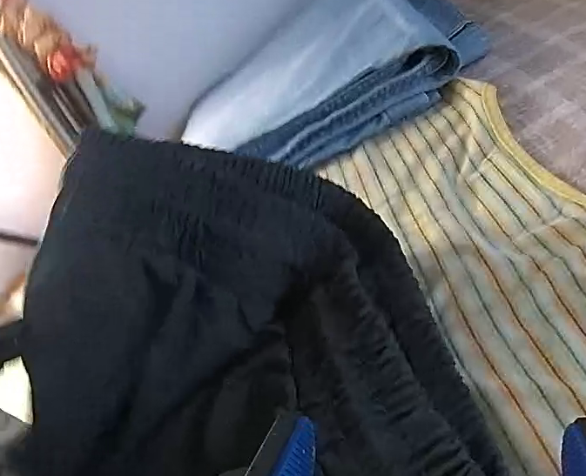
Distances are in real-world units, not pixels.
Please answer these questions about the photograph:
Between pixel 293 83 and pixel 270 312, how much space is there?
256mm

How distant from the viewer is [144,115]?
644 mm

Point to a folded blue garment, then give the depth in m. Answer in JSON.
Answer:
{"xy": [360, 45], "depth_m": 0.411}

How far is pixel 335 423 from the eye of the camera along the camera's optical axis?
0.194 metres

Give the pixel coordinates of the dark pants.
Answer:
(221, 298)

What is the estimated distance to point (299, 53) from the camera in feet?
1.599

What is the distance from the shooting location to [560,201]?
0.790 feet

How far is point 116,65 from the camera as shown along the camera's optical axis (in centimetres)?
60.7

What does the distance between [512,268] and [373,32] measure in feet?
0.861

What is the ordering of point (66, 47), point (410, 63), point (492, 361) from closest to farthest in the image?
point (492, 361) → point (410, 63) → point (66, 47)

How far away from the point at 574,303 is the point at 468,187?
0.349ft

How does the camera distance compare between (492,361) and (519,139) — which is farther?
(519,139)

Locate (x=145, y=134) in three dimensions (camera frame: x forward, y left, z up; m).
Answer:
(0.655, 0.189, 0.131)

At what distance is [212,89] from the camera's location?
0.619m

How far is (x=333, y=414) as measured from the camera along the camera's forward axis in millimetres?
197

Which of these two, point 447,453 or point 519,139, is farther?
point 519,139

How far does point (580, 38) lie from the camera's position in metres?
0.343

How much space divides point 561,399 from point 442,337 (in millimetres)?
54

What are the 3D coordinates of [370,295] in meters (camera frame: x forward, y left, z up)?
(0.224, -0.033, -0.024)
